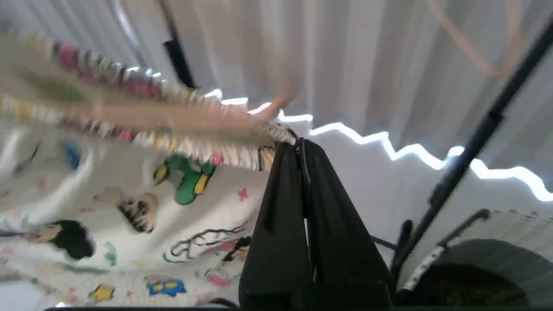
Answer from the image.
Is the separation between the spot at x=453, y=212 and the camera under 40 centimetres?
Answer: no
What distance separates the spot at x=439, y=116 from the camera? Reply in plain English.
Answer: The camera is 119.4 centimetres from the spot at x=439, y=116.
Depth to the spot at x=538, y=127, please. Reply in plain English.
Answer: It's roughly 105.7 centimetres from the lens.
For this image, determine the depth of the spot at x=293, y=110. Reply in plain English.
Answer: Roughly 154.6 centimetres from the viewpoint.
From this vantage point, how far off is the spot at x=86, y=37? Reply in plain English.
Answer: Approximately 193.5 centimetres.
